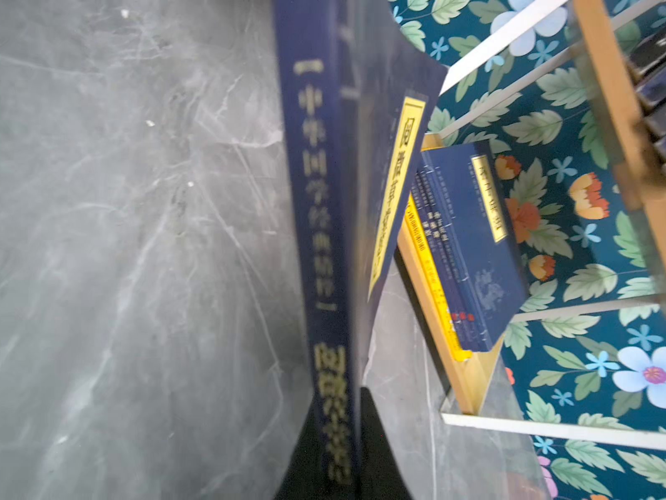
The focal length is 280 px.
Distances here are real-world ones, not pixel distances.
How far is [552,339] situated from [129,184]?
0.59 metres

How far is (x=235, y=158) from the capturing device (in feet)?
0.68

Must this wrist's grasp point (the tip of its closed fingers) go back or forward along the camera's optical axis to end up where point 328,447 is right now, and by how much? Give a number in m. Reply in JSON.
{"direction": "back", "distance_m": 0.034}

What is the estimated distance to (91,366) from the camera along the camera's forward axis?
0.429 ft

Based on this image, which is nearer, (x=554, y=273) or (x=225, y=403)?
(x=225, y=403)

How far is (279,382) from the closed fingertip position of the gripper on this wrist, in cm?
10.9

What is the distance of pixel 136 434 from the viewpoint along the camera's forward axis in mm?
136

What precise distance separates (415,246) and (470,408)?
0.539 feet

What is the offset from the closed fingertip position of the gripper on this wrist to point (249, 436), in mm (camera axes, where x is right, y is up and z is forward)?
(-50, -56, 75)

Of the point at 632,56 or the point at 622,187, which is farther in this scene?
the point at 622,187

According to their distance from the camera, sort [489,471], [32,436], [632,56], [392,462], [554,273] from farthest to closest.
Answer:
[554,273]
[489,471]
[632,56]
[32,436]
[392,462]

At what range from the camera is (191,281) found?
168 mm

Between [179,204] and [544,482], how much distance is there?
0.67 metres

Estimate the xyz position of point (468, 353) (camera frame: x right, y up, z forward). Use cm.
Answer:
(13.7, -9.7, 28.3)

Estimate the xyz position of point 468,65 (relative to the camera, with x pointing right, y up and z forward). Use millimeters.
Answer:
(99, 127, 199)

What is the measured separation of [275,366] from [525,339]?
1.561 feet

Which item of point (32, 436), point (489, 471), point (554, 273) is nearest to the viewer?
point (32, 436)

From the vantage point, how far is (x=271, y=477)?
175mm

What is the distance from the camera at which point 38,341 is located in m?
0.12

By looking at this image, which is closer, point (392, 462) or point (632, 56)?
point (392, 462)

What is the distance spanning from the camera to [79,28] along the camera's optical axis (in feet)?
0.51

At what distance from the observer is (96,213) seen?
0.473ft

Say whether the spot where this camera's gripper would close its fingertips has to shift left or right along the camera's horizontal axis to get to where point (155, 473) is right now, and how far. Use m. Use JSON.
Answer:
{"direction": "left", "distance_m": 0.085}

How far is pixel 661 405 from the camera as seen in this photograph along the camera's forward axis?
395 mm

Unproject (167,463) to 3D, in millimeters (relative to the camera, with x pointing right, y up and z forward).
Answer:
(-81, -98, 142)

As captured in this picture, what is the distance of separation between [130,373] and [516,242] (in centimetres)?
37.8

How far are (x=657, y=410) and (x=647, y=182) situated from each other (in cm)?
44.6
